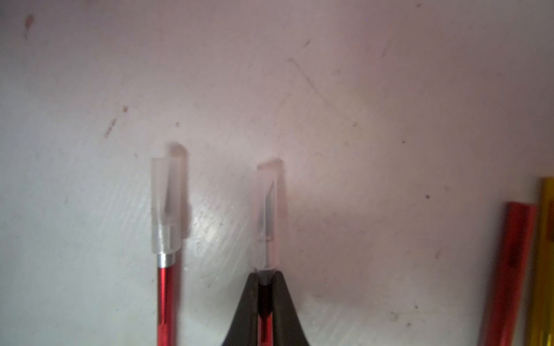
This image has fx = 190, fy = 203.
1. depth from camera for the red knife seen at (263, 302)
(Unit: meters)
0.073 m.
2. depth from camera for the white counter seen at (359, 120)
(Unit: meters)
0.088 m.
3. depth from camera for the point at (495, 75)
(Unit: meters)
0.085 m.
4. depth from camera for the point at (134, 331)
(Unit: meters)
0.101 m.
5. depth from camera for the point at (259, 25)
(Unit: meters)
0.084 m.
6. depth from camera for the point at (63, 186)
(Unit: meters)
0.093 m.
